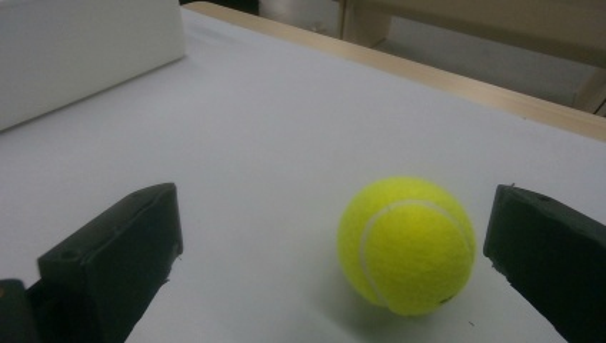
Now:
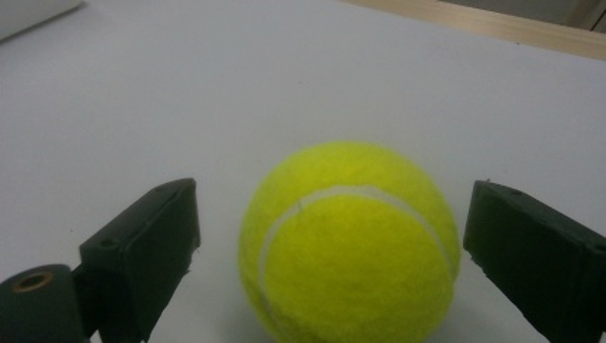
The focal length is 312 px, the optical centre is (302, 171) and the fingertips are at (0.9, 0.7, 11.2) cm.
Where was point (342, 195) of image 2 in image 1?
[412, 204]
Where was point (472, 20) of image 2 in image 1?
[489, 95]
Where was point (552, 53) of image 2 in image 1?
[552, 129]
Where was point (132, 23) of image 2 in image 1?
[221, 74]
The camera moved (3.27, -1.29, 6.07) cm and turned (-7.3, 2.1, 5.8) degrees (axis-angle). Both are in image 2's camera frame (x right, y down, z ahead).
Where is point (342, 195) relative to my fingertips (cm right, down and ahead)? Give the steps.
Same point in image 1: (412, 204)
Lens distortion: small
With the camera's turn undone = (412, 204) rotated by (7.3, -2.1, -5.8) degrees = (400, 154)
Shift in x = 400 - 342 = 58 px
Pixels from centre = 400 - 302 = 98 px
Depth = (focal length · move right - pixels from centre · move ahead) / shift = (312 · 3.27 - 98 · 6.07) / 58 = (1020.24 - 594.86) / 58 = 425.38 / 58 = 7.3 cm
Right of the camera = (x - centre x) · depth / focal length = (342 - 302) · 7.3 / 312 = 0.9 cm
Down from the camera = (y - centre y) · depth / focal length = (195 - 171) · 7.3 / 312 = 0.6 cm
Offset = (right, down, depth) - fingertips = (0.9, 0.6, 7.3) - (0.9, 0.7, 11.2) = (0.0, -0.1, -3.9) cm
Between the fingers? maybe
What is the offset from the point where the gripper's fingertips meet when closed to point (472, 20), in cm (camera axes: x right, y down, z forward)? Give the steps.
Same point in image 1: (489, 95)
Lens distortion: small
With the camera's turn undone = (489, 95) rotated by (7.3, -2.1, -5.8) degrees = (471, 35)
Shift in y = 35 - 20 = 15 px
Pixels from centre = 35 - 171 = -136 px
Depth = (focal length · move down - pixels from centre · move ahead) / shift = (312 · (-1.29) - (-136) · 6.07) / 15 = (-402.48 - (-825.52)) / 15 = 423.04 / 15 = 28.2 cm
Right of the camera ≈ 15.5 cm
Down from the camera ≈ -13.8 cm
Offset = (right, down, depth) - fingertips = (15.5, -13.8, 28.2) - (0.9, 0.7, 11.2) = (14.6, -14.5, 17.0) cm
Between the fingers? no
